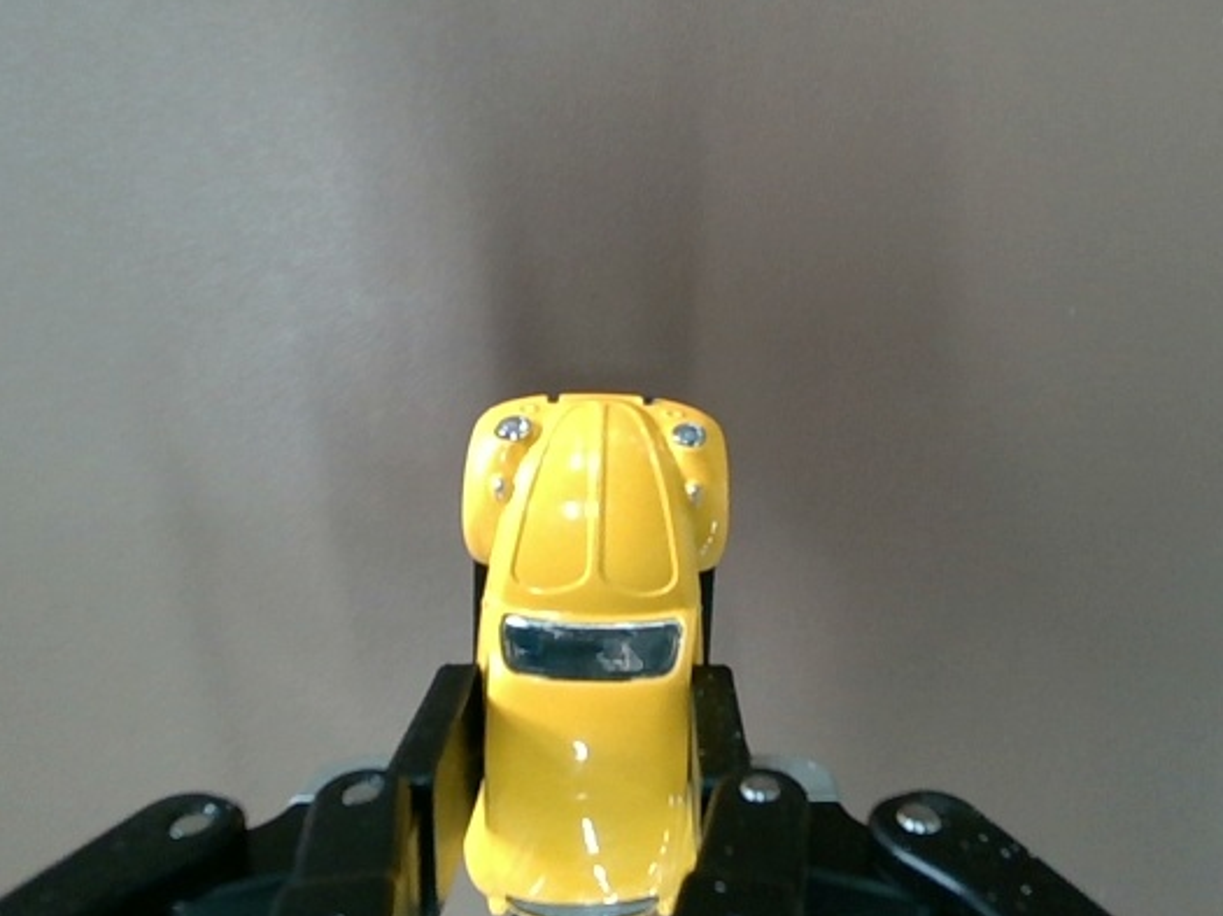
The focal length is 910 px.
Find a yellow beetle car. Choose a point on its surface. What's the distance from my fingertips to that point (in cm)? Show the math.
Where the fingertips would meet: pixel (581, 712), depth ~ 16.4 cm
Yellow beetle car: pixel (597, 495), depth ~ 14.9 cm
Ahead = object depth - fingertip depth = 14.9 - 16.4 = -1.5 cm
Right of the fingertips ~ 0.4 cm
Down from the fingertips ~ -4.2 cm
Total distance = sqrt(ahead**2 + right**2 + down**2) = sqrt((-1.5)**2 + 0.4**2 + (-4.2)**2) = 4.5 cm
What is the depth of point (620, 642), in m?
0.143
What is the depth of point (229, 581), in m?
0.203
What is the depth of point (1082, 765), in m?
0.244
